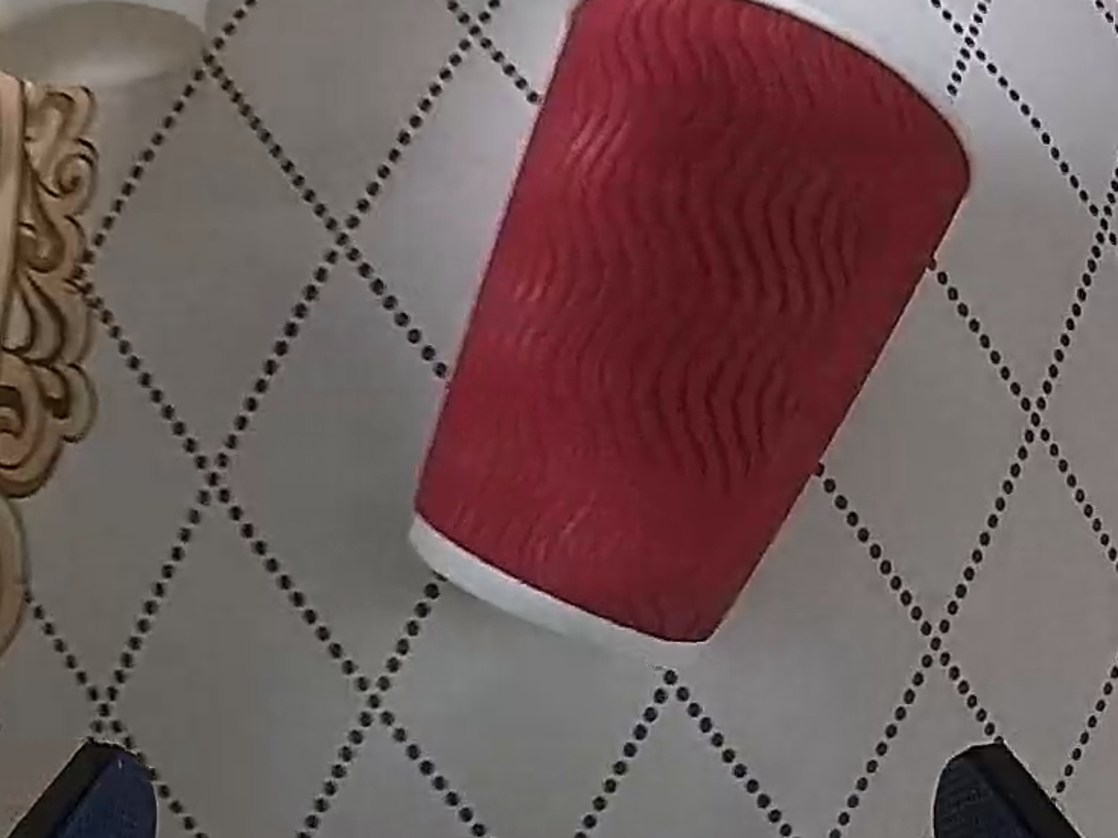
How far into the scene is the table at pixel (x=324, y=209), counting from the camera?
It's about 0.209 m away.
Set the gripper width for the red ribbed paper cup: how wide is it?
Something like 0.068 m.
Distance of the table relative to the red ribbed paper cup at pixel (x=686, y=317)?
Roughly 0.107 m.
